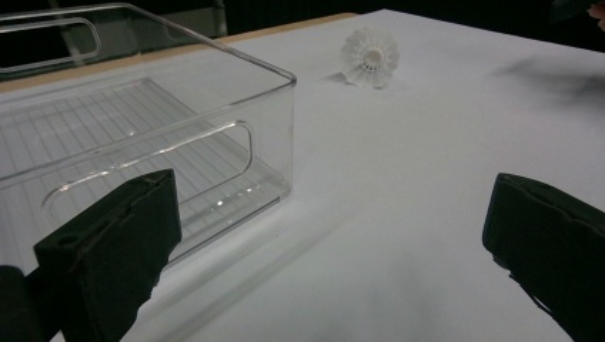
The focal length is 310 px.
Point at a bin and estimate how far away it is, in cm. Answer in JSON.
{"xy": [143, 143], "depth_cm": 11.6}
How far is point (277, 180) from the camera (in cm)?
18.6
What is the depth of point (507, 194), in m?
0.079
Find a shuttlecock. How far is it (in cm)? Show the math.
Pixel: (370, 57)
Edge pixels: (364, 85), (374, 29)
Size in the image = √((374 − 364)² + (85 − 29)²) = 57 px
Actual size ≈ 6.0 cm
Distance from the camera = focal length × actual size ÷ size in the image = 310 × 6.0 ÷ 57 = 32.6 cm
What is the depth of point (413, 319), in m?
0.139
